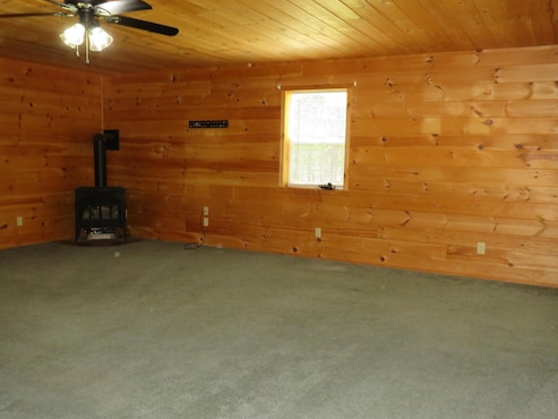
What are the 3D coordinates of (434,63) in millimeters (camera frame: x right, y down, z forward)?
(1601, -1501, 5086)

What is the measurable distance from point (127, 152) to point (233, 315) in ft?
13.8

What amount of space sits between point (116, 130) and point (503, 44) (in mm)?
5152

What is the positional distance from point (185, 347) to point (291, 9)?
8.28 feet

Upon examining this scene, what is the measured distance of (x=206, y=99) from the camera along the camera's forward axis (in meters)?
6.49

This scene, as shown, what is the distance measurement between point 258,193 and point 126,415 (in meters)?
4.11

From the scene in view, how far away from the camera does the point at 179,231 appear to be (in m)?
6.86

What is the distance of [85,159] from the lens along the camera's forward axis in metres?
7.20

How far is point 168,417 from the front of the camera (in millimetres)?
2277

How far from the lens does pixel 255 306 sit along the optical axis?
3.98 metres

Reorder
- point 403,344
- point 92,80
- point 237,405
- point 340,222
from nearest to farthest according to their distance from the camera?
point 237,405, point 403,344, point 340,222, point 92,80

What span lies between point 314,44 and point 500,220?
2544 mm

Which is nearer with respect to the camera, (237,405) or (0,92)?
(237,405)

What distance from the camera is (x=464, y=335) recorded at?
337 cm

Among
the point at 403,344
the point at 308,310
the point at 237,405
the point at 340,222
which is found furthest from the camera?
the point at 340,222

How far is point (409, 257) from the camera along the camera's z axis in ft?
17.5

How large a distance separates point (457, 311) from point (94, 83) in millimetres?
5825

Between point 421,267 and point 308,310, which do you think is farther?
point 421,267

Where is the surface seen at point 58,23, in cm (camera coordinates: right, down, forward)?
(-189, -159, 436)

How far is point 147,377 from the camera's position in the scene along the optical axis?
8.81 ft

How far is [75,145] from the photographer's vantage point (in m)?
7.03

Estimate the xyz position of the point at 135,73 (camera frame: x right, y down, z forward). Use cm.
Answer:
(-197, -188, 695)

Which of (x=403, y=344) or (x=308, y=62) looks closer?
(x=403, y=344)
